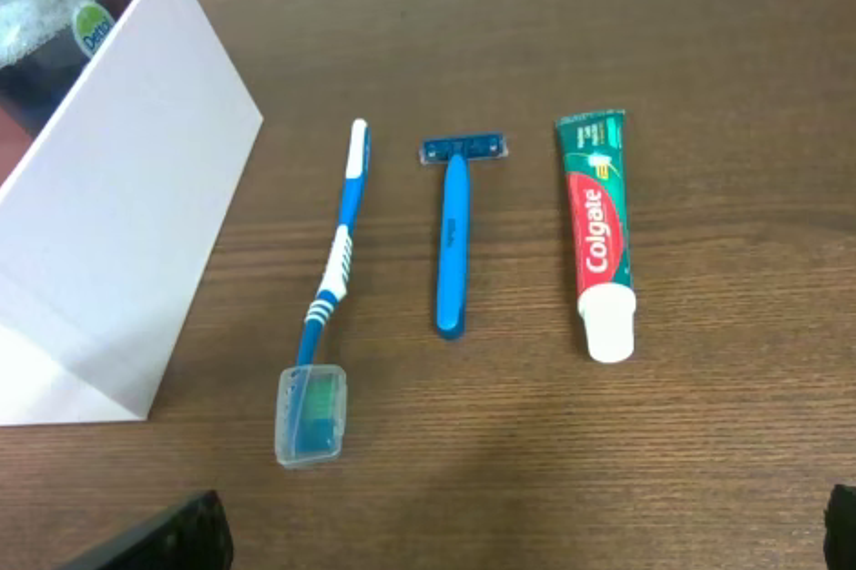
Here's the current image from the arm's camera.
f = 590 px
In a horizontally flipped print of this photo, which half, left or right, should you tell a friend to check for the toothpaste tube?
left

Which side should I shove the toothpaste tube from, left or right, so it slides out of the frame across the closer side edge?
left

